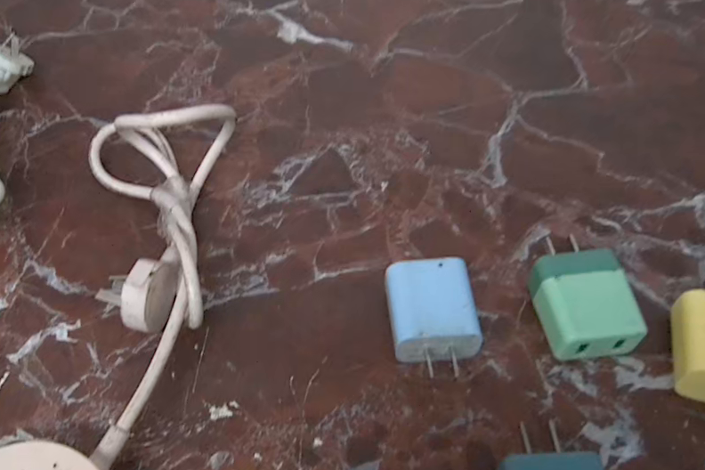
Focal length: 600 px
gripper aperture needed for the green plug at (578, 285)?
4.7 centimetres.
